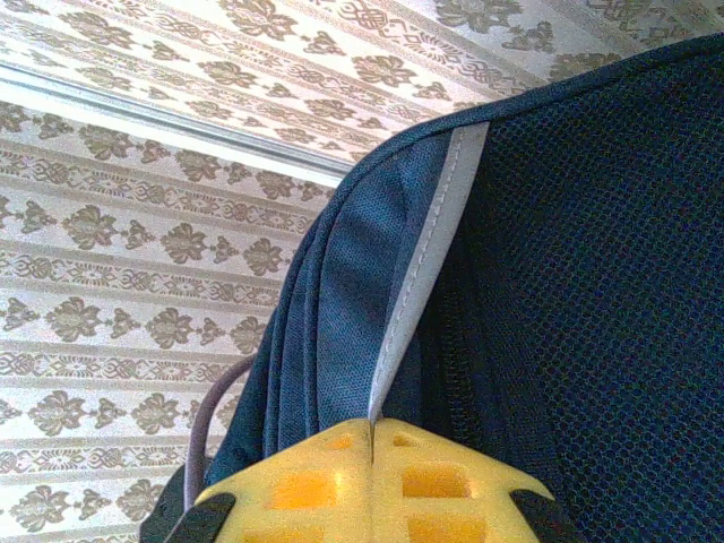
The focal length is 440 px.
I want to know how far the spot at pixel (x=600, y=179) is from the camera. Answer in cm. A rough figure will do.
14
Camera-wise, the spot at pixel (x=423, y=20) or the spot at pixel (x=322, y=83), which is closer?
spot at pixel (x=423, y=20)
whats closer to the camera the spot at pixel (x=88, y=132) or the spot at pixel (x=301, y=455)
spot at pixel (x=301, y=455)
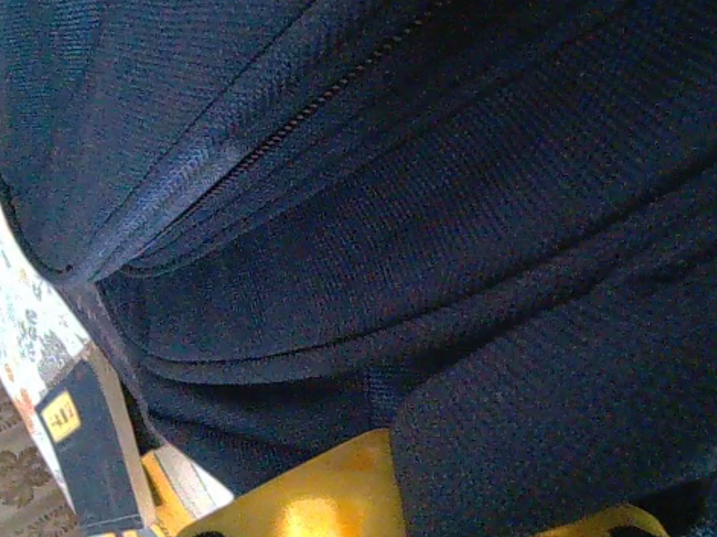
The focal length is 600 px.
I want to know how far the spot at pixel (x=47, y=396) is from the camera. Answer in cm. A rough figure will do.
54
whats closer to the camera the spot at pixel (x=256, y=454) or the spot at pixel (x=541, y=533)
spot at pixel (x=541, y=533)
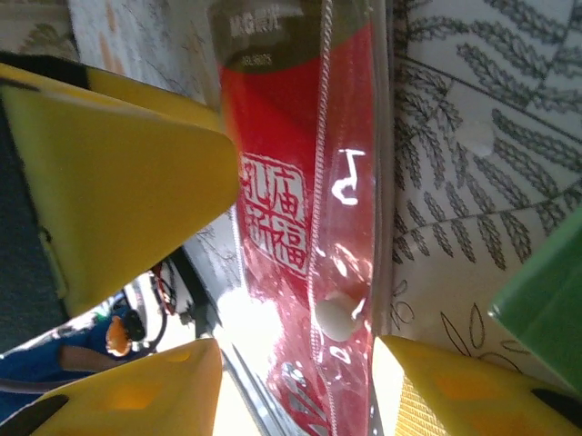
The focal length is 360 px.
I want to know how far the spot at pixel (x=73, y=408) is from the camera. Answer in cm. A rough figure will do.
6
whats closer to the camera the spot at pixel (x=482, y=312) or the spot at pixel (x=235, y=278)
spot at pixel (x=482, y=312)
